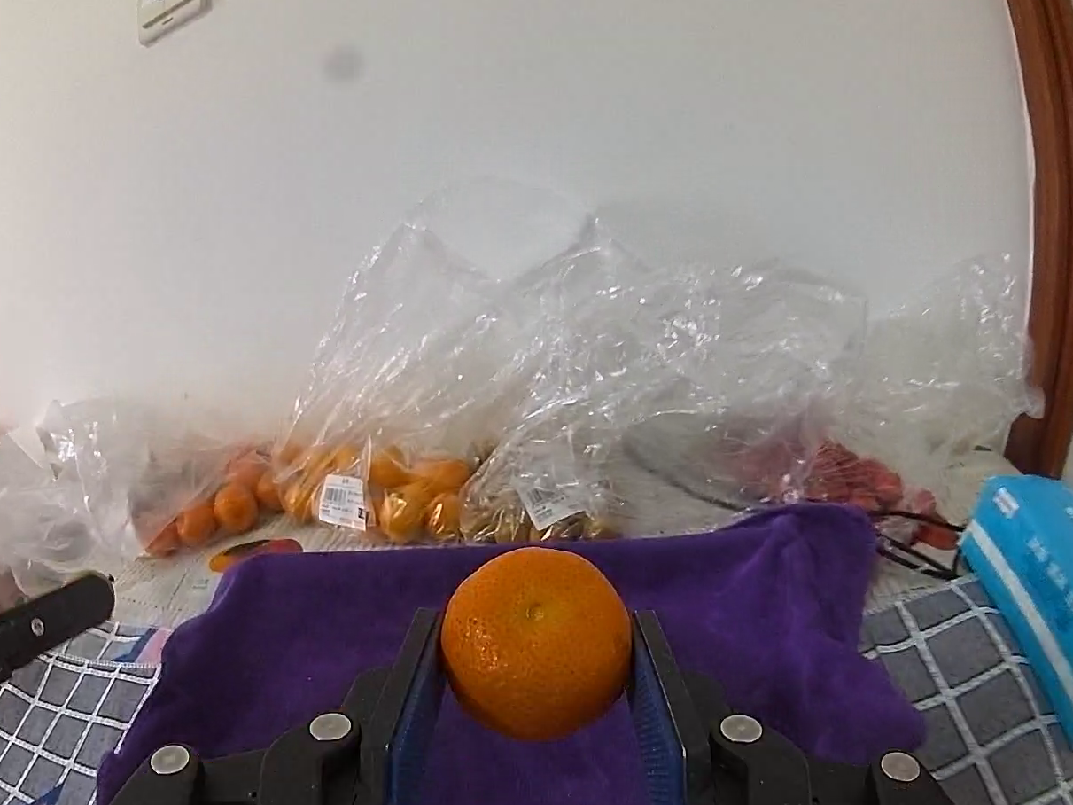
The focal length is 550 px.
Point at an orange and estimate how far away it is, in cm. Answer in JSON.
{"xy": [537, 636], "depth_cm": 10.0}
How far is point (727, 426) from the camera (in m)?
0.29
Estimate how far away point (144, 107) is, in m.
0.32
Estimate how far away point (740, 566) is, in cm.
27.7
